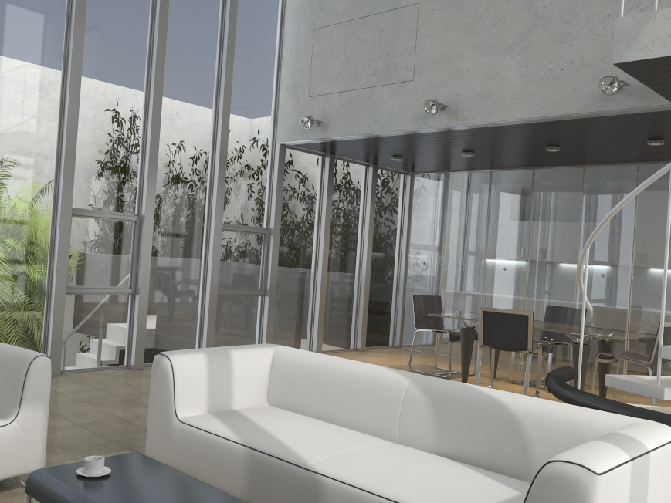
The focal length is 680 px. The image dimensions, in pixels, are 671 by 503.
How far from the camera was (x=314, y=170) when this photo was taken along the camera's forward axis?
913 cm

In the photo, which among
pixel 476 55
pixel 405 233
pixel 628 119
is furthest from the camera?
pixel 405 233

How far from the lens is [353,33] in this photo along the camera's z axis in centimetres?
776

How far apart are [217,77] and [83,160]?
1.96 m

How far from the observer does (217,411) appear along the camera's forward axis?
3975mm

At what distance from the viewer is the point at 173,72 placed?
745 cm

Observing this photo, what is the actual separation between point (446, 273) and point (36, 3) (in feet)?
20.6

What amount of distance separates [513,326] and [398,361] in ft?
8.31

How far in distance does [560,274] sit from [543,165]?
56.0 inches

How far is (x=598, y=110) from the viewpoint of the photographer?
5.83 meters

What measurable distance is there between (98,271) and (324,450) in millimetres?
4377

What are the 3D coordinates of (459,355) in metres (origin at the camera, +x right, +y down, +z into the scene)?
(1.77, 1.48, 9.79)

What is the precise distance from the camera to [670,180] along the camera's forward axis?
3354 mm

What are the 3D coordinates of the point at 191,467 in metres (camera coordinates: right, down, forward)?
(-0.77, 1.15, 3.61)

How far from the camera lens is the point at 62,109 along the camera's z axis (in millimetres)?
6527

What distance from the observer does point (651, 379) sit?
357 cm

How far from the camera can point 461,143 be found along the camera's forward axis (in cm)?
770

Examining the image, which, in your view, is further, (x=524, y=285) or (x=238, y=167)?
(x=524, y=285)

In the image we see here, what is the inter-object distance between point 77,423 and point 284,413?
1.82 meters

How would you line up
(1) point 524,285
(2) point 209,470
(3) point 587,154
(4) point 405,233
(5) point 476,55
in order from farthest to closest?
1. (4) point 405,233
2. (1) point 524,285
3. (3) point 587,154
4. (5) point 476,55
5. (2) point 209,470

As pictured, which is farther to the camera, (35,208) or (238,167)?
(238,167)

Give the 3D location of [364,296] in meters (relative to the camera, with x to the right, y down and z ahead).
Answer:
(0.42, 0.65, 9.84)

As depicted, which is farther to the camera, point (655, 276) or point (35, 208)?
point (655, 276)
